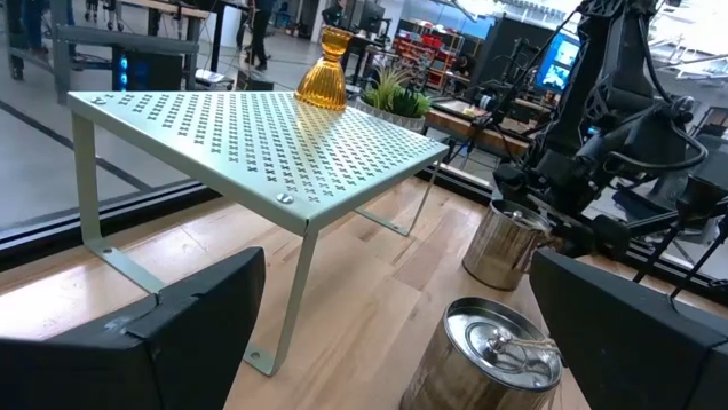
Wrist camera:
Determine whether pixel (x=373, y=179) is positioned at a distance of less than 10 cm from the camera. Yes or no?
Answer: no
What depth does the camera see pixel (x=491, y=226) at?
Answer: about 45 cm
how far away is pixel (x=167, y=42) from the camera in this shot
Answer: about 227 cm
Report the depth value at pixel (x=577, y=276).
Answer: about 9 cm
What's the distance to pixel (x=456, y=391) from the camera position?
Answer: about 22 cm
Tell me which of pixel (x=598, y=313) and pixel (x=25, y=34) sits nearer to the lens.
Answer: pixel (x=598, y=313)
